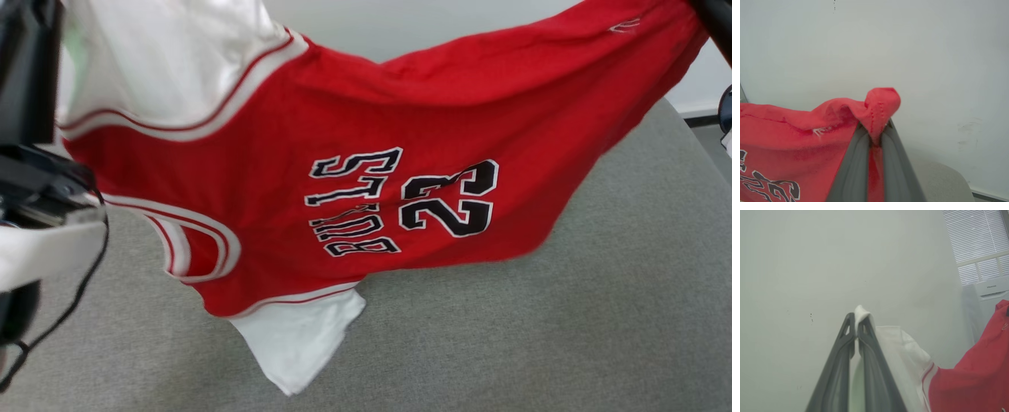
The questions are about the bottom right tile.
Operator: I'd like the distance from the camera to the washing machine near (x=1000, y=288).
a: 2.570 m
b: 5.233 m
c: 1.262 m
d: 0.620 m
Robot: c: 1.262 m
Operator: What's the distance between the pale wall near (x=768, y=266) and the washing machine near (x=1000, y=288)?
a: 3.172 m
b: 1.719 m
Robot: b: 1.719 m
Operator: Is the spot at pixel (x=920, y=247) in front of the pale wall near (x=768, y=266), as seen from the camera?
a: No
b: Yes
Robot: a: No
Operator: Is the gap between the camera and the spot at pixel (x=749, y=322) smaller than 0.3 m?
a: No
b: Yes
Robot: a: No
Operator: Which is closer to where the photo was taken from, the spot at pixel (x=863, y=230) or the spot at pixel (x=756, y=330)?
a: the spot at pixel (x=756, y=330)
b: the spot at pixel (x=863, y=230)
Robot: a: the spot at pixel (x=756, y=330)
Operator: Which object has the greater depth, the spot at pixel (x=880, y=265) or the spot at pixel (x=798, y=367)?
a: the spot at pixel (x=880, y=265)
b: the spot at pixel (x=798, y=367)
Robot: a: the spot at pixel (x=880, y=265)
